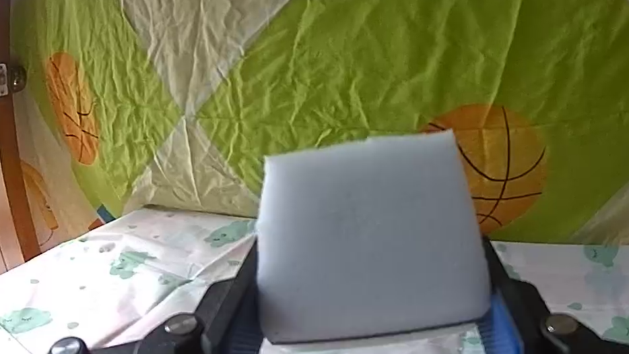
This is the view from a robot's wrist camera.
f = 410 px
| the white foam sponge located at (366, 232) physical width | 6 cm |
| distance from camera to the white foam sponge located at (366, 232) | 10 cm |
